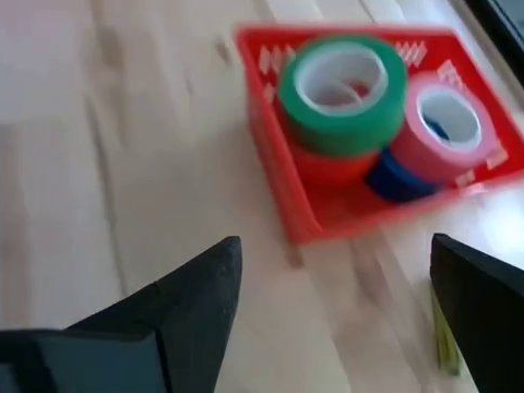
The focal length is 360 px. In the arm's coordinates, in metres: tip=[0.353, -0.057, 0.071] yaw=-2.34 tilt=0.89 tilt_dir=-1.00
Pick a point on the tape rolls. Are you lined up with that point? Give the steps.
Tape rolls: at (343, 90)
Where the gripper would land if lowered vertically: (286, 306)
Offset right in the image ≈ 0.015 m
Offset up in the image ≈ 0.101 m
Image right, in the arm's axes = (cos(yaw), sin(yaw)) = (cos(-2.34), sin(-2.34)) = (-0.696, -0.718)
Image up, in the arm's axes = (-sin(yaw), cos(yaw)) = (0.718, -0.696)
Move = offset right * image right + offset up * image up = 0.015 * (-0.696, -0.718) + 0.101 * (0.718, -0.696) = (0.062, -0.081) m
Target = tip + move = (0.353, -0.057) + (0.062, -0.081) = (0.415, -0.138) m
Length of the move = sqrt(0.062^2 + (-0.081)^2) = 0.102 m
Lined up (within 0.02 m)? 0.102 >= 0.02, so no
